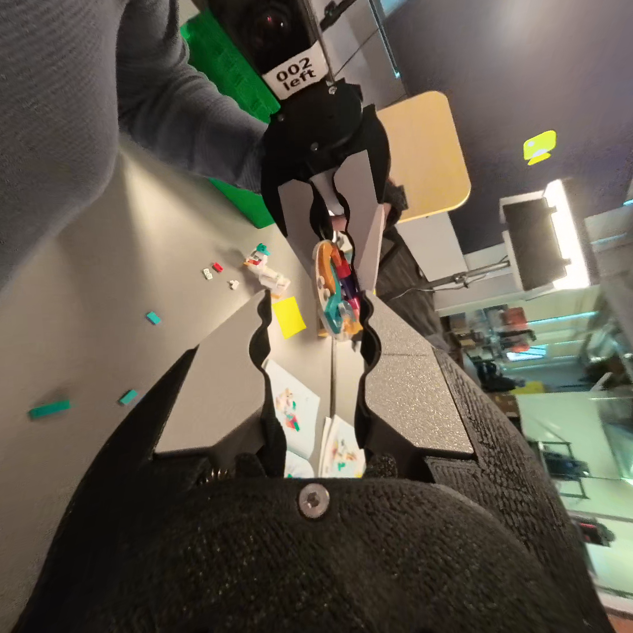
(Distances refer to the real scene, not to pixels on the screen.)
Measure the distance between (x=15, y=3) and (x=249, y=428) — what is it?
0.225m

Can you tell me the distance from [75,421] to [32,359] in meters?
0.072

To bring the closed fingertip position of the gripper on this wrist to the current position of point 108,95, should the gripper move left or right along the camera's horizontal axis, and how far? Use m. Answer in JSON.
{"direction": "left", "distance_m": 0.142}

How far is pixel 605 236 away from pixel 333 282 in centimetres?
588.5

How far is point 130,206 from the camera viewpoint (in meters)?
0.354

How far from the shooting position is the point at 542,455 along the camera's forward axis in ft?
15.580

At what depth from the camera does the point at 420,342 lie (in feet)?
0.317

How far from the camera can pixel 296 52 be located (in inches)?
6.17

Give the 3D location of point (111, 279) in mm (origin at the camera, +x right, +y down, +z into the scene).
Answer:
(-245, -44, 317)

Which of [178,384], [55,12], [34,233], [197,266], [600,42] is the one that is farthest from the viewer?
[600,42]

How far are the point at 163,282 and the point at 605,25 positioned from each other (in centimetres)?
191.5

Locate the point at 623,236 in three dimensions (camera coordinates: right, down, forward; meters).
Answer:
(4.525, -1.181, 3.908)

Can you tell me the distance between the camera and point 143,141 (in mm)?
310

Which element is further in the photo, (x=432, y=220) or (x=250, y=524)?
(x=432, y=220)

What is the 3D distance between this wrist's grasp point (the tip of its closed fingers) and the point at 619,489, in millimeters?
6750

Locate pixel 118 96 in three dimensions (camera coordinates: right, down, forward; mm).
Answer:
(-207, -230, 277)

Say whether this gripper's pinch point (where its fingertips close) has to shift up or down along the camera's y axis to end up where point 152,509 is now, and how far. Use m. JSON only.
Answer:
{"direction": "down", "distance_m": 0.051}

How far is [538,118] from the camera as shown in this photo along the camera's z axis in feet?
4.518

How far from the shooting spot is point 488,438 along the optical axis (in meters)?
0.064

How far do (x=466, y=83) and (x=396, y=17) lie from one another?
441 mm

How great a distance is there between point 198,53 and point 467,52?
1323mm

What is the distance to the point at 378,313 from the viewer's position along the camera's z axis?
113mm

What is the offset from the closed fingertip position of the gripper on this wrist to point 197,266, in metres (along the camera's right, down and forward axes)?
(-0.186, -0.065, 0.263)

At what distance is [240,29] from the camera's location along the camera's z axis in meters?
0.134

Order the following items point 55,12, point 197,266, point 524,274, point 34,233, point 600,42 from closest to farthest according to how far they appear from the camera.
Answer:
point 55,12, point 34,233, point 197,266, point 524,274, point 600,42

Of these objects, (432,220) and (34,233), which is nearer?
(34,233)
